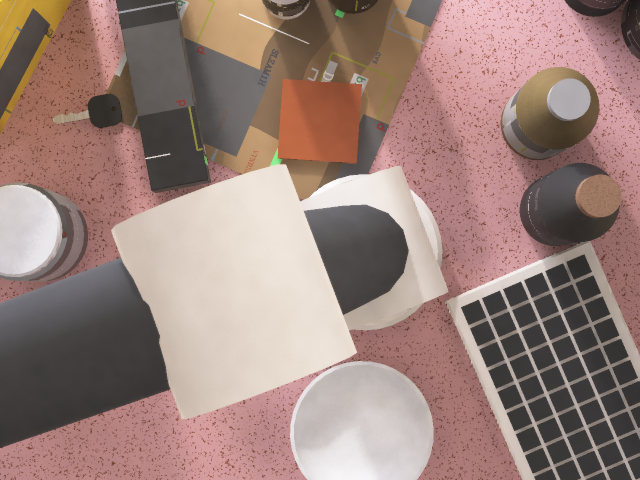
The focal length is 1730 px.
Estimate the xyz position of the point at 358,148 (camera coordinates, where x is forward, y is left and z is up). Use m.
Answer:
(1.443, -0.032, 0.077)

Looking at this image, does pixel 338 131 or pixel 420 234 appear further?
pixel 338 131

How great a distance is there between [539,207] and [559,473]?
0.798ft

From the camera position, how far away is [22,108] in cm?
144.5

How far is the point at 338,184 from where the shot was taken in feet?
4.615

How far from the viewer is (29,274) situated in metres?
1.304

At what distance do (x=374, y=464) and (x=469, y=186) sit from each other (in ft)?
0.803

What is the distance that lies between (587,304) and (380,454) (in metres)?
0.212

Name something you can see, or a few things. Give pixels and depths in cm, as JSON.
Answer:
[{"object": "tile", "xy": [319, 121], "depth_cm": 143.5}, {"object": "bottle", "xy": [570, 205], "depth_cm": 125.5}]

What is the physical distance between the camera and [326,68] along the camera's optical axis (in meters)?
1.444

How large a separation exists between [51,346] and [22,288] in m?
0.557

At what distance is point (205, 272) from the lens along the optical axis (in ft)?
2.797

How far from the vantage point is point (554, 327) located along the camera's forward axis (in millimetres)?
1423

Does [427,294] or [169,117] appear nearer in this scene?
[427,294]

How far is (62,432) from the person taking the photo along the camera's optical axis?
4.717 feet

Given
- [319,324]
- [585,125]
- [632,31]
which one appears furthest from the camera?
[632,31]

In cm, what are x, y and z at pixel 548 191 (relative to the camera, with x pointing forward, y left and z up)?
(129.6, -17.2, 3.6)

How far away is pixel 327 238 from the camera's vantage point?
39.80 inches
